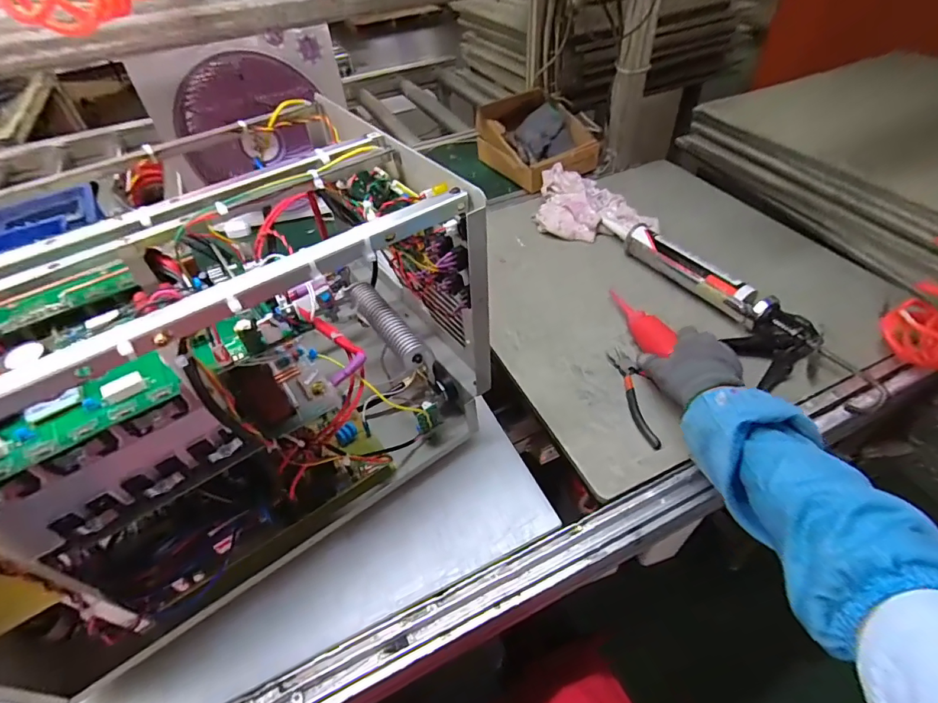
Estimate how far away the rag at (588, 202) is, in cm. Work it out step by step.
Opposite edges: (541, 173), (657, 231)
Physical size ≈ 23.5 cm
Size in pixels = √((657 - 541)² + (231 - 173)²) = 130 px
Focal length ≈ 460 px
Distance from the camera = focal length · physical size / size in pixels = 460 · 23.5 / 130 = 83.2 cm
